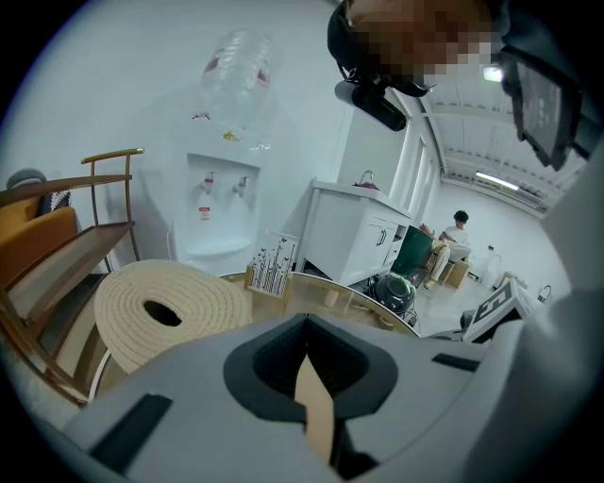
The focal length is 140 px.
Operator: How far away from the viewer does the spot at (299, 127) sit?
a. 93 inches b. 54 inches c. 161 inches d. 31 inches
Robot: d
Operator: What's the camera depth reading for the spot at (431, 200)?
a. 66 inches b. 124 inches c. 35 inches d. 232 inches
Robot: b
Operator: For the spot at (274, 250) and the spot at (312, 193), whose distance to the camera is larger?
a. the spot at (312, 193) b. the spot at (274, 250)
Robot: a
